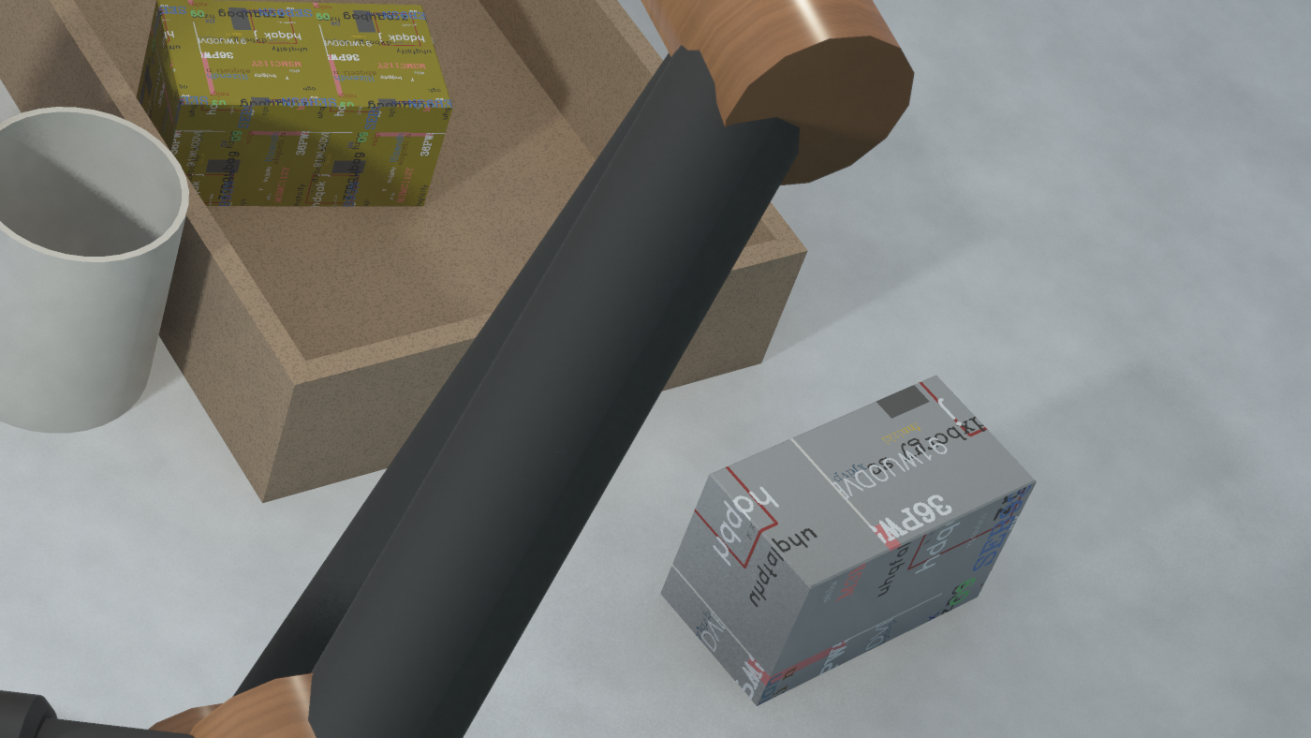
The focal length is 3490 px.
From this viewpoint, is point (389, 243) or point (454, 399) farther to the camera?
point (389, 243)

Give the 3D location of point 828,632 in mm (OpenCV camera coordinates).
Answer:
(72, 110, 1455)

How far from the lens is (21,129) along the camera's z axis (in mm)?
1443

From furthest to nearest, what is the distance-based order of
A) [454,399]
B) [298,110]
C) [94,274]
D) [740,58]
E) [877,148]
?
[877,148]
[298,110]
[94,274]
[454,399]
[740,58]

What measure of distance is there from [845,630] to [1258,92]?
0.512 m

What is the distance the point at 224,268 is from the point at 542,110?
0.273 meters

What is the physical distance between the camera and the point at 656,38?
174.3cm

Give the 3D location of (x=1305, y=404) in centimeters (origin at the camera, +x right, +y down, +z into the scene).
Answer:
(31.4, 1.7, 168.3)

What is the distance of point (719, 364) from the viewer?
1.586 meters

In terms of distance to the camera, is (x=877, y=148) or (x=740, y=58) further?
(x=877, y=148)

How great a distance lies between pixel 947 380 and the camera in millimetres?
1629

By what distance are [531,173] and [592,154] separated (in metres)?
0.036

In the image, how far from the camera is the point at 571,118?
5.494ft

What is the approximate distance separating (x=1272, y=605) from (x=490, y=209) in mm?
402

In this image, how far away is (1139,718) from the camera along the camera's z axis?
151.6 cm

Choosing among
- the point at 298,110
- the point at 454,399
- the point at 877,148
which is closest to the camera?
the point at 454,399

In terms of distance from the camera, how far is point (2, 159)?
1.448 meters

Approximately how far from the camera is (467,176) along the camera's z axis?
1635mm

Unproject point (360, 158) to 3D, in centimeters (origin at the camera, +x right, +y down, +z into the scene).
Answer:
(-13.4, -9.5, 157.8)

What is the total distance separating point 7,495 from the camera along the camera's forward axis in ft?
4.717

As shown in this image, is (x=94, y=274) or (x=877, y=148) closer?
(x=94, y=274)

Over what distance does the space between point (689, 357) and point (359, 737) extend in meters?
0.716

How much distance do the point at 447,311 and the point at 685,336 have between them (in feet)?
2.226
